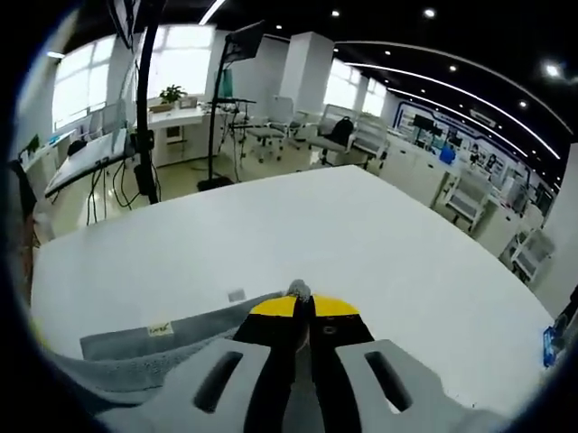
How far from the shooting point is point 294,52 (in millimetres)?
3056

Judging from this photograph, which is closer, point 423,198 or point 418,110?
point 423,198

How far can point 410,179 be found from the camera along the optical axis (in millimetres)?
2061

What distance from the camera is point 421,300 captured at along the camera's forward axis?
0.265m

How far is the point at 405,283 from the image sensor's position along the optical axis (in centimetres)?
29.8

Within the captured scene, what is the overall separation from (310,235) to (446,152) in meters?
3.030

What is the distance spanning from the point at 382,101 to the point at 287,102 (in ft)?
15.980

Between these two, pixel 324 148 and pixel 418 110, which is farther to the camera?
pixel 418 110

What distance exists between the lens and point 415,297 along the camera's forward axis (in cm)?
27.2

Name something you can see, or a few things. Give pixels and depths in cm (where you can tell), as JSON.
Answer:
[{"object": "small label", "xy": [159, 331], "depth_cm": 15.2}, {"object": "monitor", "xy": [237, 45]}, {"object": "table", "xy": [379, 234], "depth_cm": 41.2}]

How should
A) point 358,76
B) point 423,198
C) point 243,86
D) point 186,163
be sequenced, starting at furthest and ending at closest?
point 358,76 → point 243,86 → point 186,163 → point 423,198

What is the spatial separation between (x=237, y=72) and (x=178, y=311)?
4.592m

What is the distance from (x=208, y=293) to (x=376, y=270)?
282mm

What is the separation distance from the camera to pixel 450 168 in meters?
1.900

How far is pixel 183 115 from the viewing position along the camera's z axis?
4.939 ft

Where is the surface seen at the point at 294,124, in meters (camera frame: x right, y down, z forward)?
(-0.088, -1.526, 3.111)

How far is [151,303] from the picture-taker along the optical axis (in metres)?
0.179

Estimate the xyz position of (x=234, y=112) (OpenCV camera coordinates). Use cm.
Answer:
(-67.1, -101.2, 169.1)
